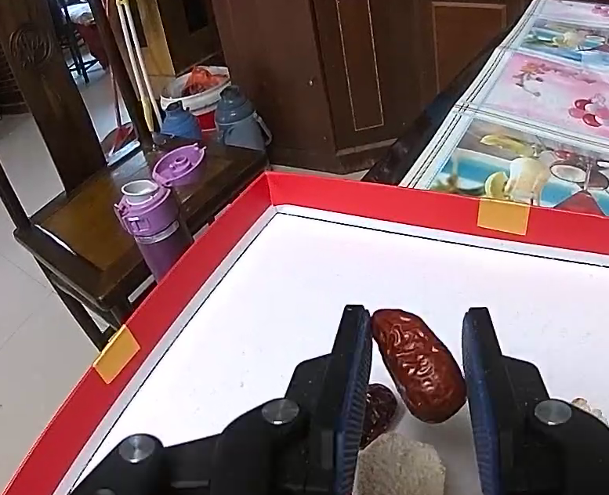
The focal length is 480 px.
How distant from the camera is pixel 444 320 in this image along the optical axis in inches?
8.02

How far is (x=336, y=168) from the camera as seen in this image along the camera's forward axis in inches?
65.84

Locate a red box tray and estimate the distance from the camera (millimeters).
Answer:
[578,225], 197 millimeters

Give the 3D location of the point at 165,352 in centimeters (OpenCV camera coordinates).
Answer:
(-6.8, 5.0, 22.4)

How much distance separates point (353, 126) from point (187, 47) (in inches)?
34.88

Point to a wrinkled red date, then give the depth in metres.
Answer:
(422,378), 0.110 metres

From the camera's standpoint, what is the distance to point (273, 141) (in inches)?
69.38

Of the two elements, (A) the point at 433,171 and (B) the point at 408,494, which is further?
(A) the point at 433,171

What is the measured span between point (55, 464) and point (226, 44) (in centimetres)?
163.5

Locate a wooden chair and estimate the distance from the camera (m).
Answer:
(30,73), 0.829 m

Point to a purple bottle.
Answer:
(151,225)

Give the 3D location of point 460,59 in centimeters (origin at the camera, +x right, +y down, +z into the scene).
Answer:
(45.8, -56.7, 132.6)

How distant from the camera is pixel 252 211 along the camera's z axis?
0.27 meters

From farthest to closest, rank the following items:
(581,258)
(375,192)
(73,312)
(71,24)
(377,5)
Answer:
(71,24) → (377,5) → (73,312) → (375,192) → (581,258)

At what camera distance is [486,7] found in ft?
3.83

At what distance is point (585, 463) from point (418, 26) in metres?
1.49

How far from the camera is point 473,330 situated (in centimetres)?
10.5

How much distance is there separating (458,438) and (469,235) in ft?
0.35

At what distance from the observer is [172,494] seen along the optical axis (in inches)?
2.94

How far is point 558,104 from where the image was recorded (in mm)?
341

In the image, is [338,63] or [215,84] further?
[215,84]
